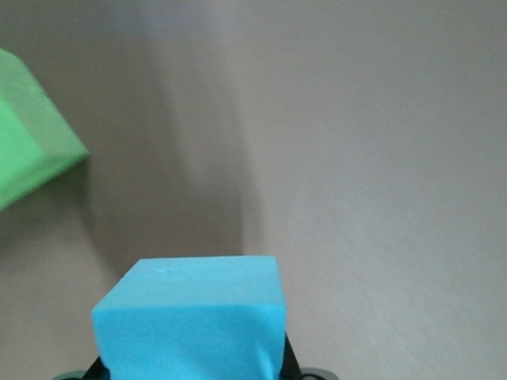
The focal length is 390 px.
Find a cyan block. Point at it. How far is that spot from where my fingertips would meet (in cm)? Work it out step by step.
Where the fingertips would meet: at (201, 346), depth: about 16.4 cm
Cyan block: at (189, 329), depth: about 11.5 cm
Forward = object depth - fingertip depth = 11.5 - 16.4 = -4.9 cm
Right of the fingertips: about 0.0 cm
Down from the fingertips: about -2.3 cm
Distance = sqrt(forward^2 + right^2 + down^2) = sqrt((-4.9)^2 + 0.0^2 + (-2.3)^2) = 5.4 cm
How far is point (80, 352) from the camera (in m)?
0.227
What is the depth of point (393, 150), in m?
0.196
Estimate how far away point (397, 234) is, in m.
0.204
